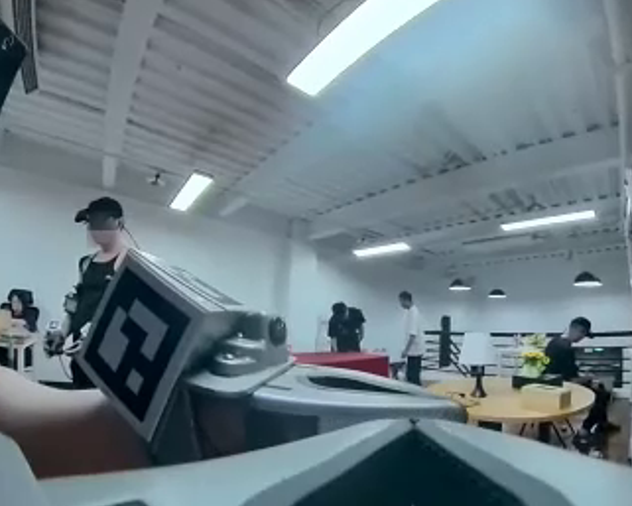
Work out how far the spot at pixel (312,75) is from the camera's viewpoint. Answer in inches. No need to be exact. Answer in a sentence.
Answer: The range from the camera to the spot at pixel (312,75) is 57 in.
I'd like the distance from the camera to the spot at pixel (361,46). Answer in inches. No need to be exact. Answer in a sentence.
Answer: The spot at pixel (361,46) sits 47 in from the camera.
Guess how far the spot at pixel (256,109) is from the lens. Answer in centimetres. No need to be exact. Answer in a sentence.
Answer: In this image, the depth of the spot at pixel (256,109) is roughly 270 cm.
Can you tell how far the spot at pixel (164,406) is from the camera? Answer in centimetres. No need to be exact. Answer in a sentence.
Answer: From the viewpoint of this photo, the spot at pixel (164,406) is 12 cm away.
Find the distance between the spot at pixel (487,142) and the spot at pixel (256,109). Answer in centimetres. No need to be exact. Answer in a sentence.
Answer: Measured point to point, the spot at pixel (487,142) and the spot at pixel (256,109) are 223 cm apart.
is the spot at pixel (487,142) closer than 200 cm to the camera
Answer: Nope
